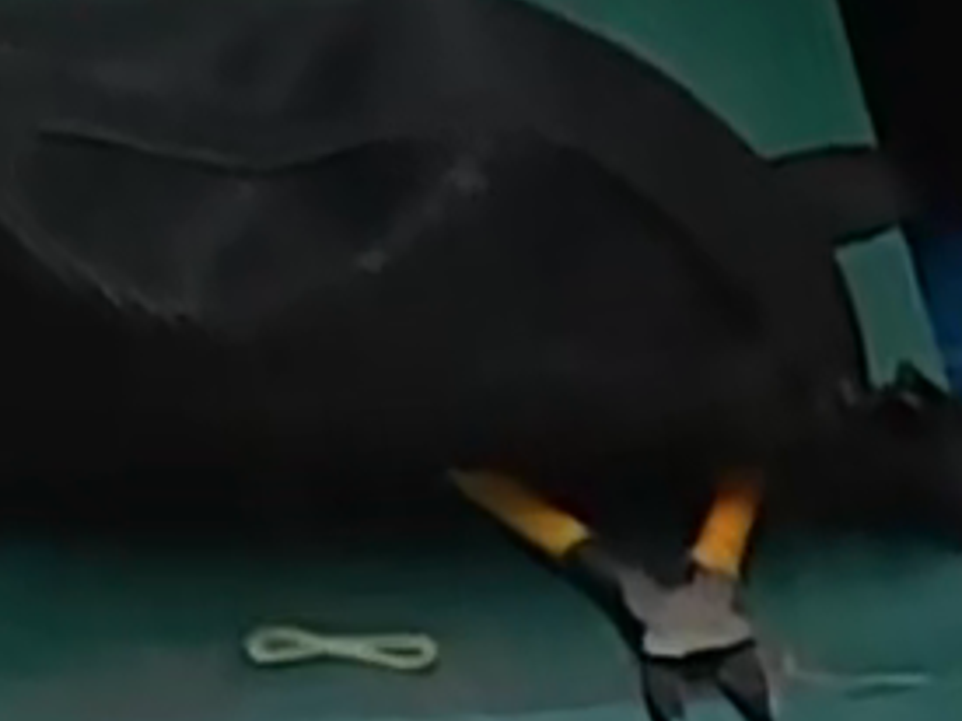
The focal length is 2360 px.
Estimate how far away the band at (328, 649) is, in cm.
52.3
